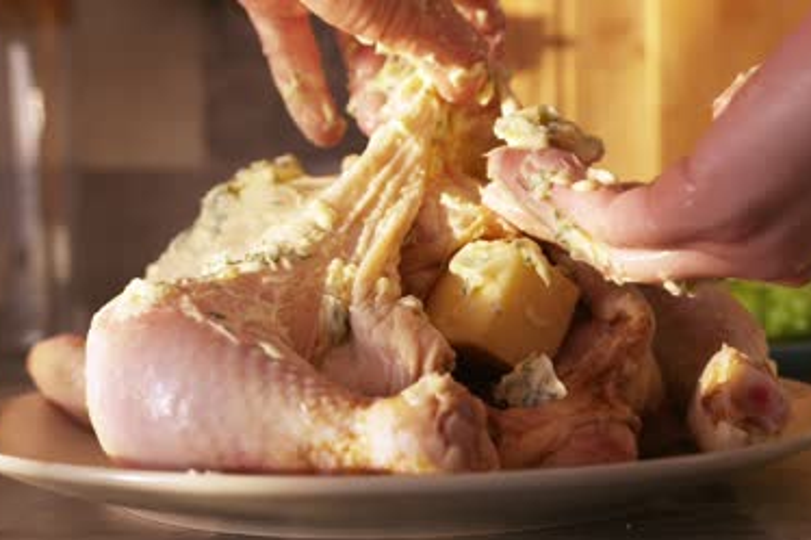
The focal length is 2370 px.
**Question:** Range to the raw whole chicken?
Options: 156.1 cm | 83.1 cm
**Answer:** 83.1 cm

